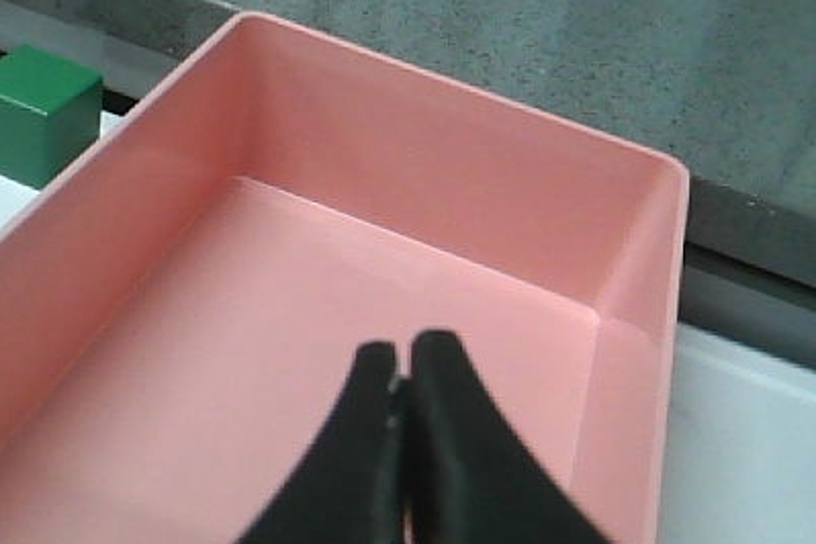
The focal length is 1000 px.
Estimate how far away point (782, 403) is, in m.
0.521
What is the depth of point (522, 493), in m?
0.080
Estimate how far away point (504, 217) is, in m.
0.529
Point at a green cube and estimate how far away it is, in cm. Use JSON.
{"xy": [31, 109], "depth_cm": 50.1}
